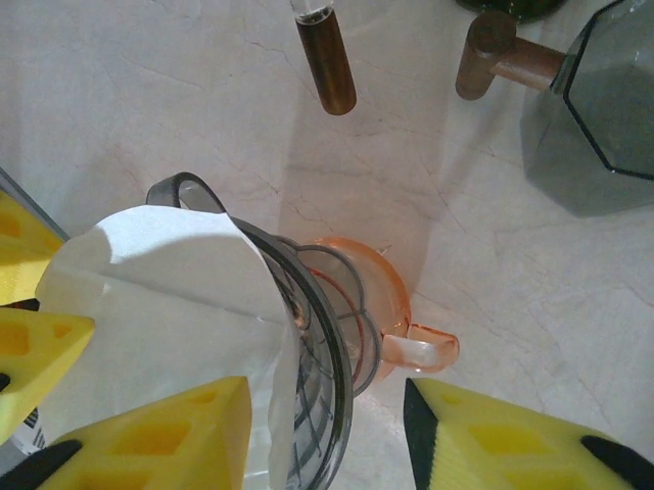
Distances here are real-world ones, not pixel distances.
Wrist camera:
Prompt: From point (413, 410), how far is point (402, 119)?
Response: about 22.0 centimetres

Prompt: Point (359, 230) or point (64, 82): which one is nearer the camera?
Response: point (359, 230)

Prompt: Measure how far point (613, 251) and point (305, 87) are from each other.
Response: about 22.4 centimetres

Prompt: Which is further into the scene, point (413, 410) or point (402, 119)?
Response: point (402, 119)

